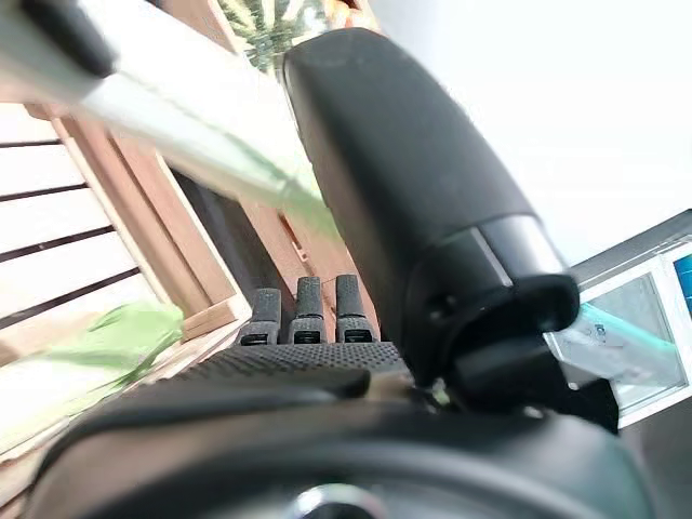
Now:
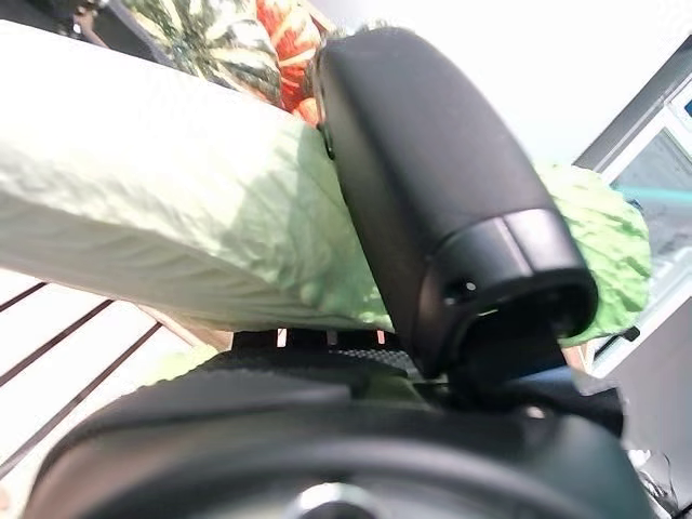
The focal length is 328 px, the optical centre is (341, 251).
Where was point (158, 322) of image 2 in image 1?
[139, 269]
